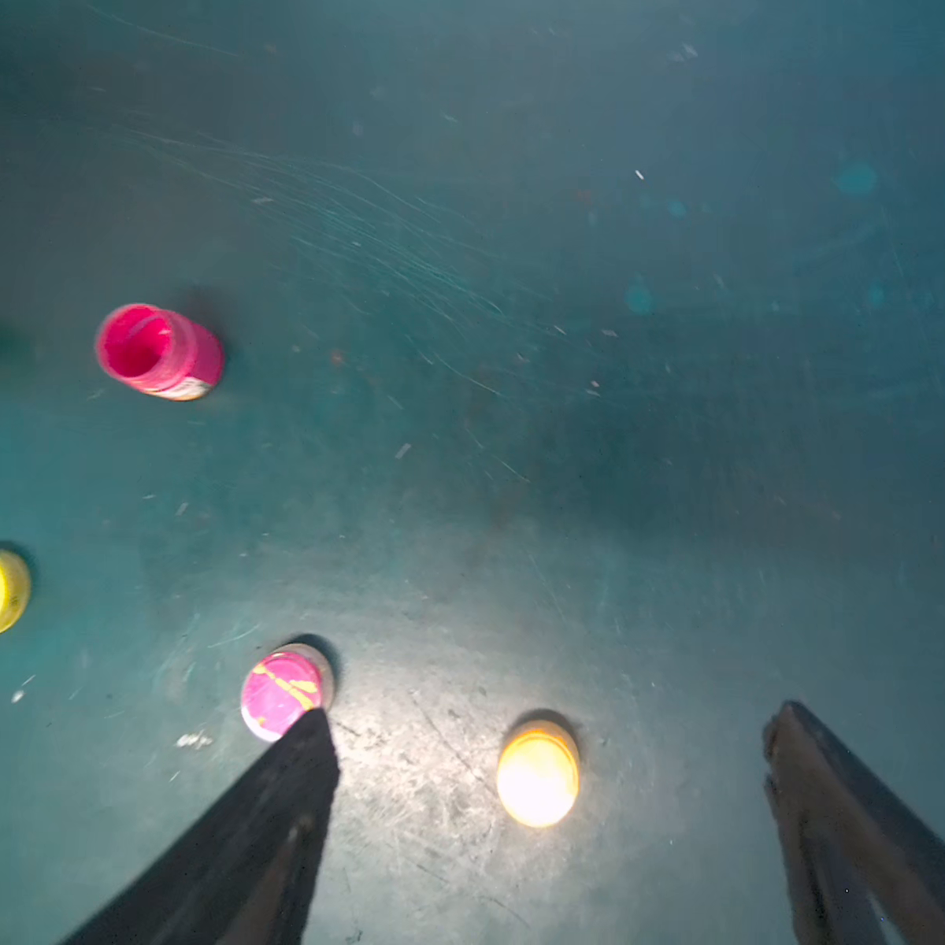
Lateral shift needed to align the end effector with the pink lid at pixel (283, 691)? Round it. 4in left.
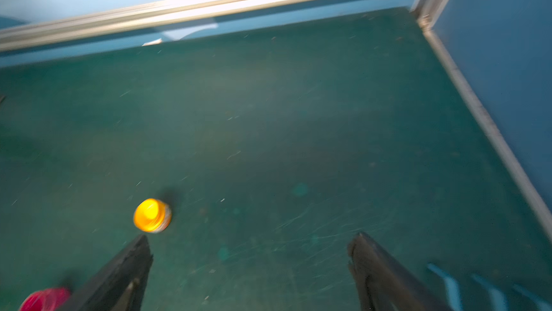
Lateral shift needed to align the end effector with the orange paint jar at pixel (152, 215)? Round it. 5in left.
